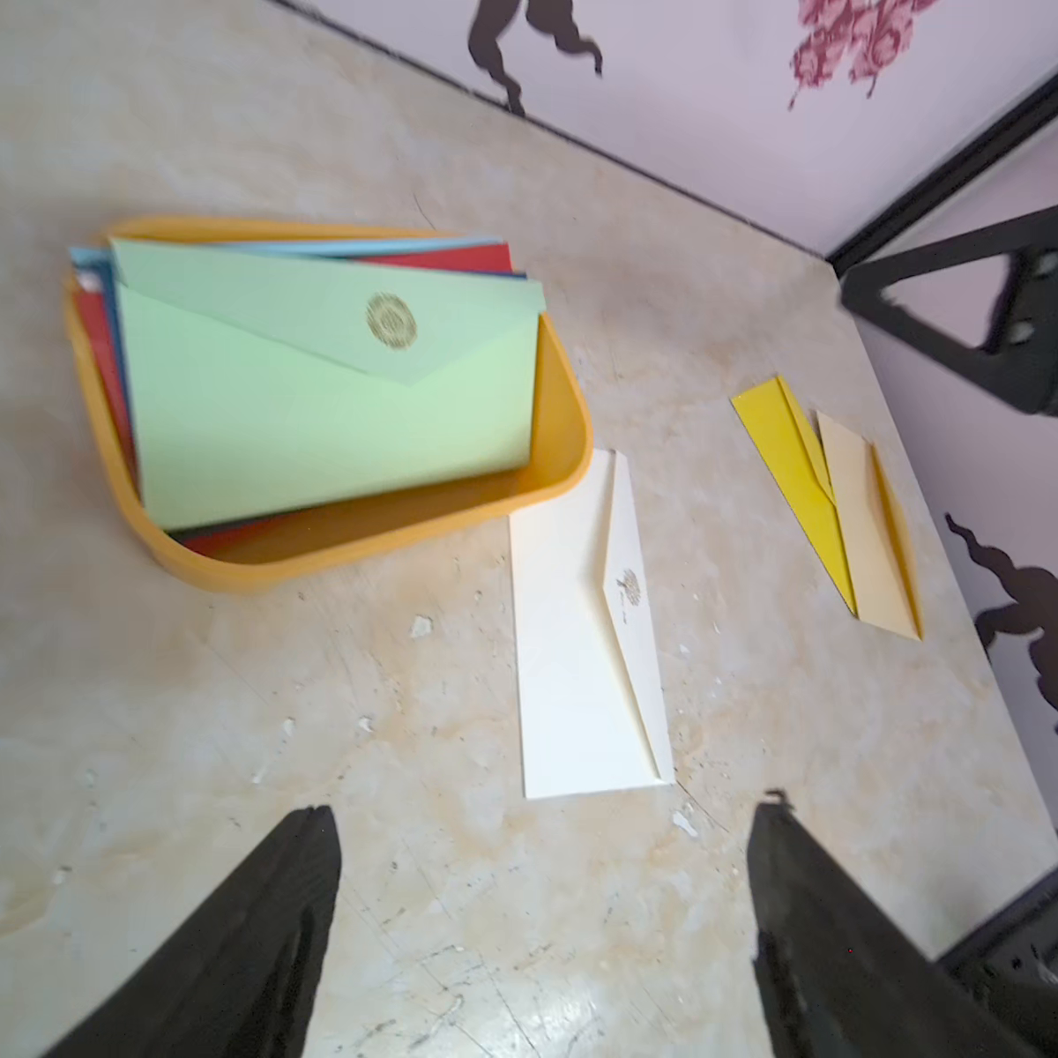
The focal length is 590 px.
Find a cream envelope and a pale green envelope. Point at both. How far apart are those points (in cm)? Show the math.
Cream envelope: at (590, 689), depth ≈ 36.8 cm
Pale green envelope: at (308, 416), depth ≈ 27.2 cm
Difference in the image plane ≈ 20.1 cm
Depth difference = 36.8 − 27.2 = 9.6 cm
Distance = √(difference in the image plane² + depth difference²) = √(20.1² + 9.6²) = 22.3 cm
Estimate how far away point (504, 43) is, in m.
0.541
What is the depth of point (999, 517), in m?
0.714
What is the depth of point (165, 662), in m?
0.257
